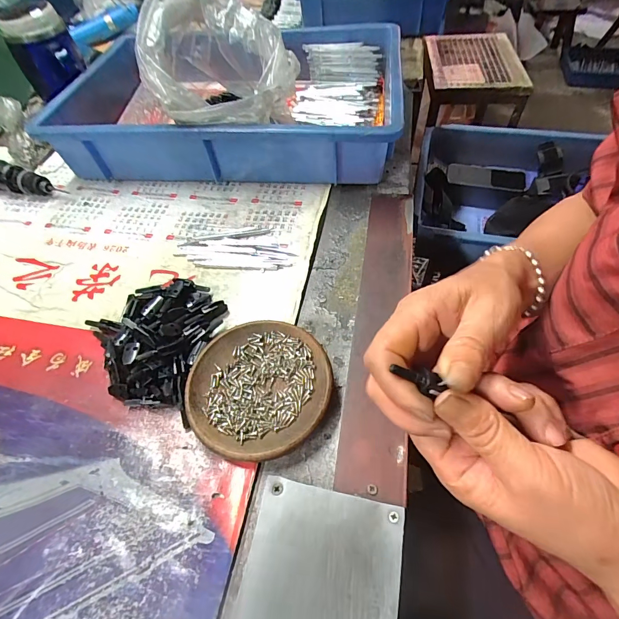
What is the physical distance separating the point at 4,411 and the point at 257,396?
0.690ft

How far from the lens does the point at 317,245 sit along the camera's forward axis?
0.393m

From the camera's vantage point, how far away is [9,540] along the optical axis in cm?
25.6

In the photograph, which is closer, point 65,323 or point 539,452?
point 539,452

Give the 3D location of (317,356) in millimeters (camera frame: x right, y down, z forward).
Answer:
(6, 39, 305)

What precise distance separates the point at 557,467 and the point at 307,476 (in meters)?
0.158

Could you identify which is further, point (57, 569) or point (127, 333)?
point (127, 333)

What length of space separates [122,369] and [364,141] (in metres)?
0.318

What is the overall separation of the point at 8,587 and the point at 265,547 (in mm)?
171

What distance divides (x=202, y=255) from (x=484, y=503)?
0.330 metres

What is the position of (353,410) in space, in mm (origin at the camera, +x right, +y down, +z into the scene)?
(35, 80, 291)

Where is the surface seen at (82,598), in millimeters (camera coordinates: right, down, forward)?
(-145, 184, 235)

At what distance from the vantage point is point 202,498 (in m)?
0.262

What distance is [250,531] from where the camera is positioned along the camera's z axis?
0.826ft

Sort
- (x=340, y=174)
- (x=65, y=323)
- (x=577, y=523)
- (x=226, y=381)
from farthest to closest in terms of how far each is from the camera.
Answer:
(x=340, y=174)
(x=65, y=323)
(x=226, y=381)
(x=577, y=523)

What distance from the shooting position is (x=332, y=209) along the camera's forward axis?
424mm

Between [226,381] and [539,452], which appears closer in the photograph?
[539,452]

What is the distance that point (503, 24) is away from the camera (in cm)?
190.6

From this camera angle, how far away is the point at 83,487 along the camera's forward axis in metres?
0.272

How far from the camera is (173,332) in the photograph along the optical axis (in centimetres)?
32.2

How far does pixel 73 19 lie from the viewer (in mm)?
833

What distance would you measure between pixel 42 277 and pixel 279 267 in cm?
25.9

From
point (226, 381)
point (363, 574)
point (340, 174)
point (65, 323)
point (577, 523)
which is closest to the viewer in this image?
point (577, 523)
